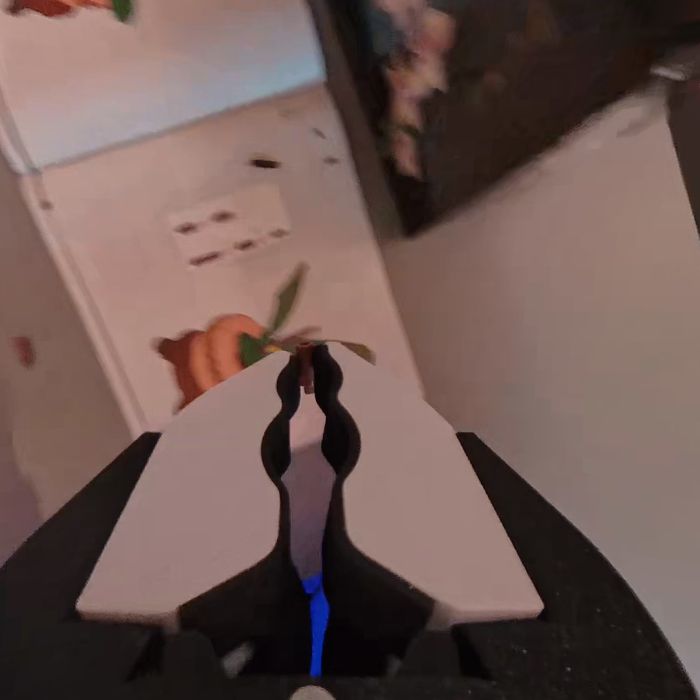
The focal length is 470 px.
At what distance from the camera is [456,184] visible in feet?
0.718

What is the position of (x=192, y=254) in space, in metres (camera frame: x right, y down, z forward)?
(-0.093, -0.054, 0.275)

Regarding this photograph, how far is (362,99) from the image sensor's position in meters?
0.288

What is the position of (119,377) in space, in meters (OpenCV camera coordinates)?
(-0.137, 0.017, 0.268)

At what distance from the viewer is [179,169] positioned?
27.2 centimetres

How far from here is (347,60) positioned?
290 millimetres

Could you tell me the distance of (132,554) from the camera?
0.214 feet

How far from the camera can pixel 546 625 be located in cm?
6.1

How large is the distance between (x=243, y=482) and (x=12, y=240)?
0.848ft

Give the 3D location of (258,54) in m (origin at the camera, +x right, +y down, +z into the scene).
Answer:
(-0.053, -0.163, 0.276)

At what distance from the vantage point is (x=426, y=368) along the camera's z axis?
307mm

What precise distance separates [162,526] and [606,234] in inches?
13.28

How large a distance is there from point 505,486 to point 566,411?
272 millimetres

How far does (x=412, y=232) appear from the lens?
290 mm

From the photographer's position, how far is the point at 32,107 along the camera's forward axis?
0.255m
